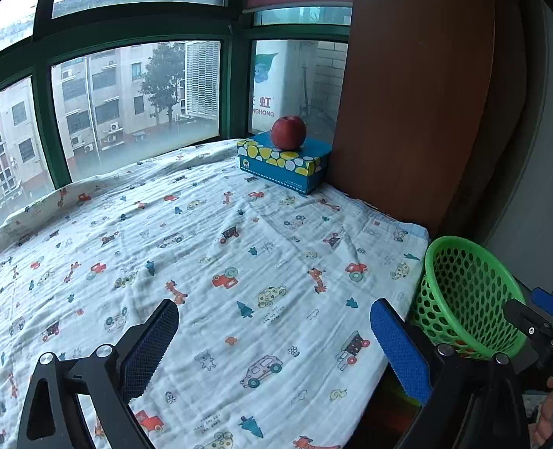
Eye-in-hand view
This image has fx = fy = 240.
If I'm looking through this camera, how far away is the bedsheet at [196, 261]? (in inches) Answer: Roughly 14.7 inches from the viewpoint.
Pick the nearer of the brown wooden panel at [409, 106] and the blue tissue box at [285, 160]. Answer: The brown wooden panel is nearer.
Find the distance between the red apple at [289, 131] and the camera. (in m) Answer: The red apple at [289, 131] sits about 0.518 metres away.
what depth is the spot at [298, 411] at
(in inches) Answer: It's about 7.7 inches away.
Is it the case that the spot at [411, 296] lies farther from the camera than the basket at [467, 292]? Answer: No.
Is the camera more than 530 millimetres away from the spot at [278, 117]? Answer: Yes.
